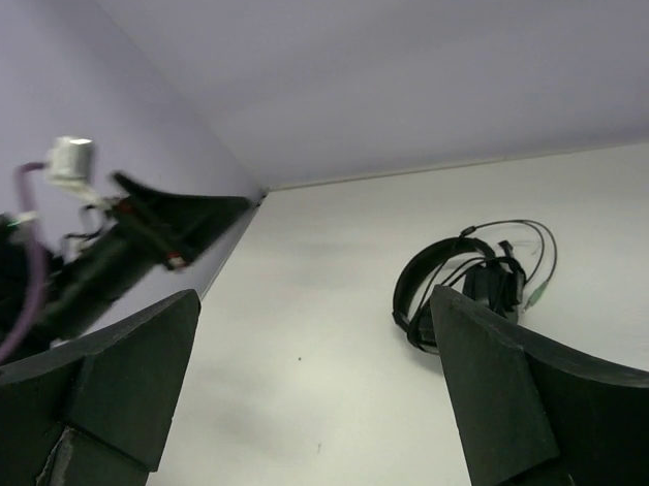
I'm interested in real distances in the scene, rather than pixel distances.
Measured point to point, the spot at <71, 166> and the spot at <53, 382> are 33.6cm apart.
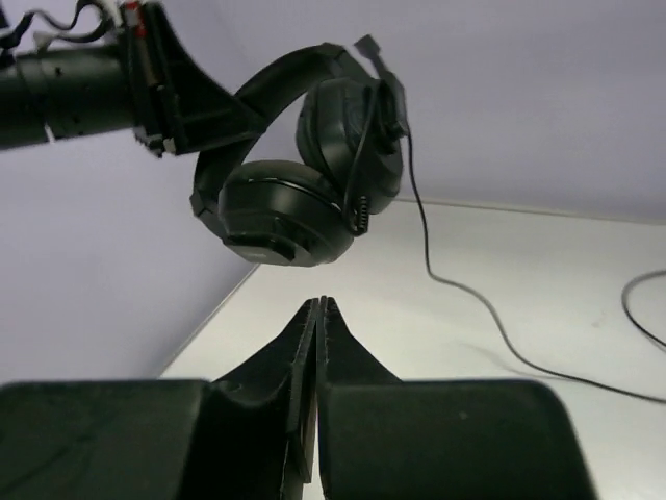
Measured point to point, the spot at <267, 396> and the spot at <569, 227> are 66.7cm apart.
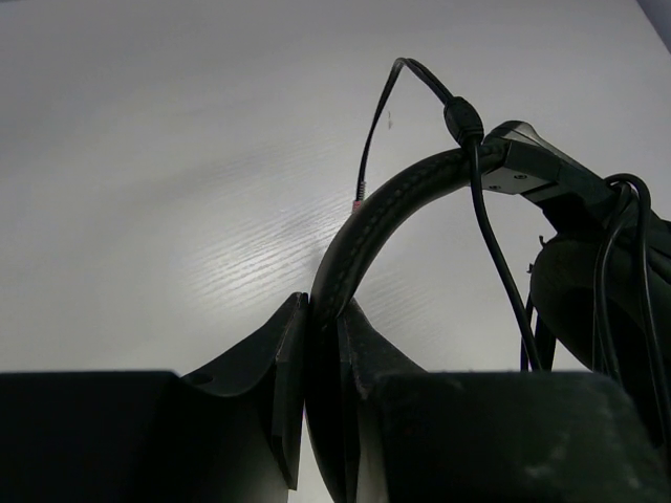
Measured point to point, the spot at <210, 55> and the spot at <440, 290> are 28.1cm apart.
